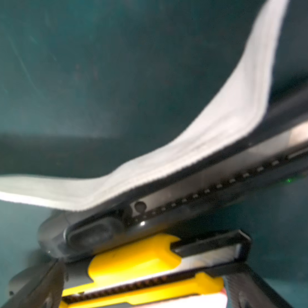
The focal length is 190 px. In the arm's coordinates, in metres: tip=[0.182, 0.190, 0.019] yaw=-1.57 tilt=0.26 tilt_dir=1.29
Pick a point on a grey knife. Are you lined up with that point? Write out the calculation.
Grey knife: pixel (231, 178)
Spot straight below the gripper: (148, 273)
Gap right in the picture ≈ 0.030 m
Gap up in the picture ≈ 0.051 m
Picture right, in the arm's axes = (cos(yaw), sin(yaw)) = (cos(-1.57), sin(-1.57)) = (0.001, -1.000)
Picture up, in the arm's axes = (-sin(yaw), cos(yaw)) = (1.000, 0.001)
Move = gap right × picture right + gap up × picture up = 0.030 × (0.001, -1.000) + 0.051 × (1.000, 0.001) = (0.051, -0.030) m
New position = tip + move = (0.182, 0.190) + (0.051, -0.030) = (0.233, 0.160) m
Distance to move = √(0.051² + (-0.030)²) = 0.059 m
Lined up (within 0.02 m)? 0.059 ≥ 0.02, so no
